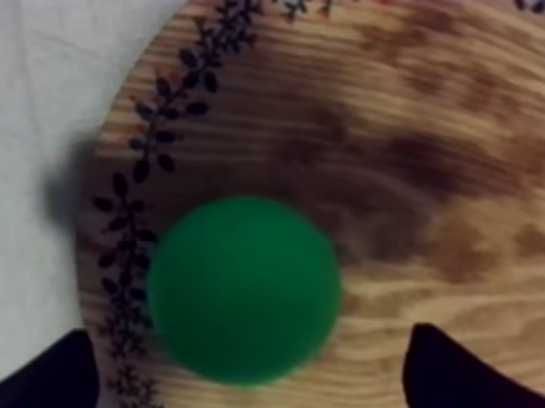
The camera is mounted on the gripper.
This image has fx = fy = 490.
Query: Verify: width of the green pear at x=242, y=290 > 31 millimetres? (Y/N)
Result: Y
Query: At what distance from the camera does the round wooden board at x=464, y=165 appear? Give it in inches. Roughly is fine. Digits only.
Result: 7
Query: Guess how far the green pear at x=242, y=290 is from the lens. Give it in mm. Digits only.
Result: 142
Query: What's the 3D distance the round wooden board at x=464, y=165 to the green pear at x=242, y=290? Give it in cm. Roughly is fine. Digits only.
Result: 11
